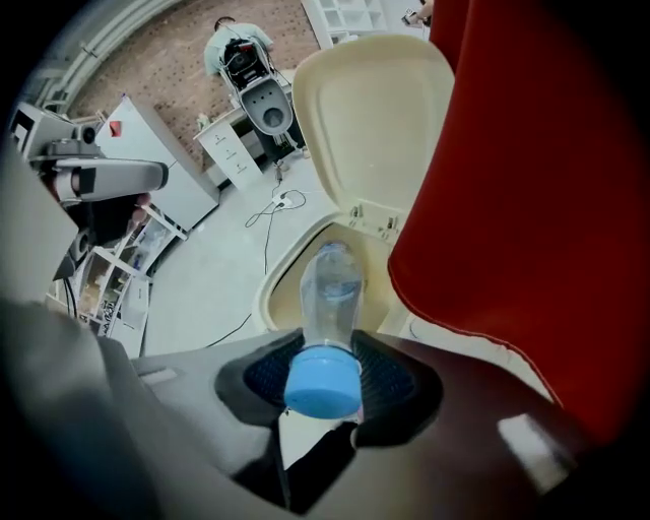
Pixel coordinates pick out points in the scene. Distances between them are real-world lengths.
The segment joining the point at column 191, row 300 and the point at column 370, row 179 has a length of 54.0 inches.
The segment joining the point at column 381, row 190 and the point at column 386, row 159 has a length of 1.9 inches.
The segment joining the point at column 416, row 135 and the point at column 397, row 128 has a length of 0.9 inches.
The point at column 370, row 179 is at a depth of 8.1 inches.
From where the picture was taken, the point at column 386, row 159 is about 6.5 inches away.
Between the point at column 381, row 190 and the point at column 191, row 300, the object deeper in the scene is the point at column 191, row 300.
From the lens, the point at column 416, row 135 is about 4.7 inches away.
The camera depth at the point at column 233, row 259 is 37.7 inches.
